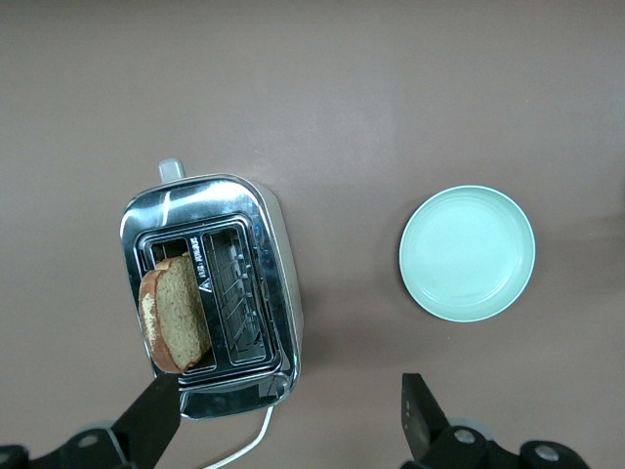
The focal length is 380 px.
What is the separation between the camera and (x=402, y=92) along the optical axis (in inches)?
21.25

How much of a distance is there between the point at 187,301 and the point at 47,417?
0.40 meters

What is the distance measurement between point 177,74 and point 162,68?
22 millimetres

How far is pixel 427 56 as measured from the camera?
0.54 meters

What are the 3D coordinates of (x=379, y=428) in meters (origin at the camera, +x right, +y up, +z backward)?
(0.100, -0.297, -0.590)

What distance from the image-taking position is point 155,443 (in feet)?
0.42

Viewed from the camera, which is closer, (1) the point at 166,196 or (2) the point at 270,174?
(1) the point at 166,196

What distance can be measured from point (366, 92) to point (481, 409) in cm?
51.6

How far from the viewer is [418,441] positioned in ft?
0.41

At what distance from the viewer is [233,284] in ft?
1.28

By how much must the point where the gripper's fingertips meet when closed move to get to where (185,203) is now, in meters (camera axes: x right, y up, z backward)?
(-0.117, 0.096, -0.204)

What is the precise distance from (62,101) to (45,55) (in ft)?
0.21

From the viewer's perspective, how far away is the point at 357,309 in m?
0.57

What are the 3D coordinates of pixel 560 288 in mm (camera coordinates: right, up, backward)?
(372, -76, -572)

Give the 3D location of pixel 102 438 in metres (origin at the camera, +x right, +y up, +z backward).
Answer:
(-0.060, -0.056, -0.106)

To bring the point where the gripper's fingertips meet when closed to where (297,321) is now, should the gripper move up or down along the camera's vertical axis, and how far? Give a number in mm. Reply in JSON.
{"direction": "down", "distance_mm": 33}

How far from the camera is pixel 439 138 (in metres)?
0.55

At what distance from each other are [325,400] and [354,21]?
1.834 feet

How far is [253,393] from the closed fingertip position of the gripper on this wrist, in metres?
0.25

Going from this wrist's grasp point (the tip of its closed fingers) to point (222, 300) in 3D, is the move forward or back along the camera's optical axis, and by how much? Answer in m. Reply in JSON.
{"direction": "forward", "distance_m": 0.222}

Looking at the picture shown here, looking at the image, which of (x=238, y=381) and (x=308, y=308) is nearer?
(x=238, y=381)

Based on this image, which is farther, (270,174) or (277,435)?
(277,435)

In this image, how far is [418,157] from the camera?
54.9 cm

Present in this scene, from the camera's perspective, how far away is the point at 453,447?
10.0 centimetres

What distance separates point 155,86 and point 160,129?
0.197ft
